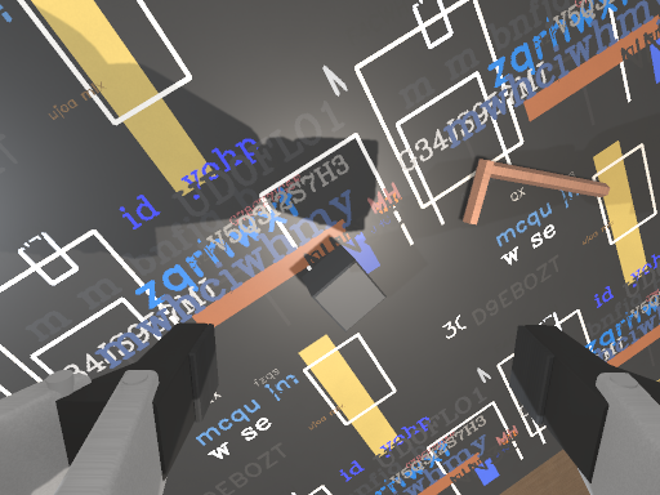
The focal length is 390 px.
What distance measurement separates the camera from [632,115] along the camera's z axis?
21.4 cm

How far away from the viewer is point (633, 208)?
0.768 feet

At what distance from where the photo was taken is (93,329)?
0.175 metres

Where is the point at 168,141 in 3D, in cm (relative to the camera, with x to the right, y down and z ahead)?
(-6.6, -4.3, 16.0)

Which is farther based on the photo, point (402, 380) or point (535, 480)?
point (535, 480)

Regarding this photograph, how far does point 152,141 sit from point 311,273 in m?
0.089

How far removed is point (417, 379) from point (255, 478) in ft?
0.354

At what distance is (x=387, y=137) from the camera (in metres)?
0.183

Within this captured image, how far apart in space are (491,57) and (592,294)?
16.1 centimetres

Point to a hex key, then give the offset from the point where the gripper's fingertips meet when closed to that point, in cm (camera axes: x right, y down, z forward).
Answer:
(525, 178), offset (9.0, -6.6, 9.0)

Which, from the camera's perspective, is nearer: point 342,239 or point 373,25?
point 373,25

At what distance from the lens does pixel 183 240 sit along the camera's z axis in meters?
0.173

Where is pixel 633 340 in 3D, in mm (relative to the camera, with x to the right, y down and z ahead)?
(209, 64, 270)

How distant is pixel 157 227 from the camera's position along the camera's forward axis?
16.9 centimetres

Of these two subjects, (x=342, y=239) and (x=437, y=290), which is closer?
(x=342, y=239)

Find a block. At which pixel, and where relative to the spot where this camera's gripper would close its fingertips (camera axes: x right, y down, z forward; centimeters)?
[343,288], offset (-0.4, -1.3, 6.2)

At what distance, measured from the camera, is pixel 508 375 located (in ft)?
0.817

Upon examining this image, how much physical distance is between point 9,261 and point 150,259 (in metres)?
0.052

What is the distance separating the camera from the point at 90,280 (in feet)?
0.552
